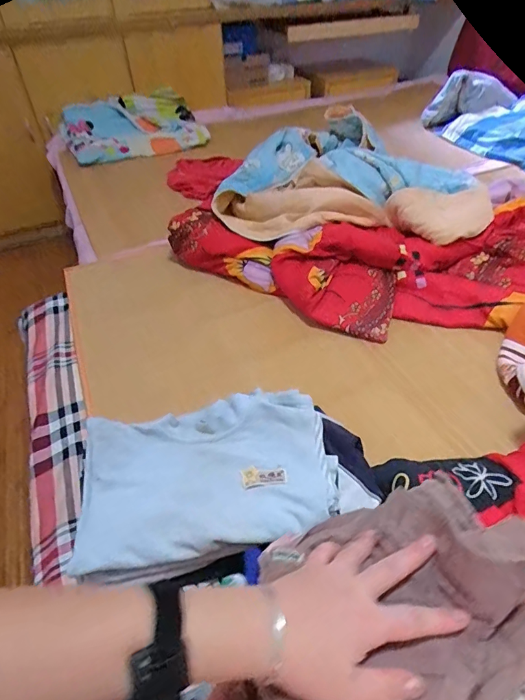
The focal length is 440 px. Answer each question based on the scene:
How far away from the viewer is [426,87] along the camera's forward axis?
2100 mm

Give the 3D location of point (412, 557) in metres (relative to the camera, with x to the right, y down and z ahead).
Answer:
(0.123, 0.170, 0.356)

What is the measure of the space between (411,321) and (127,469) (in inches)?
24.82

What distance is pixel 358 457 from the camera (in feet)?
1.967

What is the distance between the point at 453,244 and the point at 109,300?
2.663 ft

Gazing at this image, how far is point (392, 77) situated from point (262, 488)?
7.216ft

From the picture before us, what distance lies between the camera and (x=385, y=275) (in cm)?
94.7

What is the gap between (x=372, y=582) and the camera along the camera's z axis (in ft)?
1.134

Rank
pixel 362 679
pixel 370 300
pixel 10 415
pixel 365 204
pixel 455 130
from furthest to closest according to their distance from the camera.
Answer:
pixel 455 130, pixel 10 415, pixel 365 204, pixel 370 300, pixel 362 679

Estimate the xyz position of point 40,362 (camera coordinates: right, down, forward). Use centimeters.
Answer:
(-43.7, 2.6, 86.1)

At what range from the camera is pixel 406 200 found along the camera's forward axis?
97.6 centimetres

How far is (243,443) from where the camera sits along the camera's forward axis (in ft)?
1.849

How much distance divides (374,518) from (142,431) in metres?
0.309

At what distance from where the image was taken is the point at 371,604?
33.0 cm

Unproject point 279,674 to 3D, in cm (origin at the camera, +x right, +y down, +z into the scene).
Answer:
(1.1, 21.8, 29.3)

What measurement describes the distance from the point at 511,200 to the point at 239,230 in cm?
63.9

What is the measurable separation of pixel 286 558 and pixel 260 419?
20.8 centimetres

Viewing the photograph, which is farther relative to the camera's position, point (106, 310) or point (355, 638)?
point (106, 310)

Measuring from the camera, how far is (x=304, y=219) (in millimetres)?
997

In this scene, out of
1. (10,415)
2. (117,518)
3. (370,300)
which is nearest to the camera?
(117,518)

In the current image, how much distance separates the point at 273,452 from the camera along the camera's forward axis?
551 mm

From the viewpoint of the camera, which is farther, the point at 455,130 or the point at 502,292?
the point at 455,130
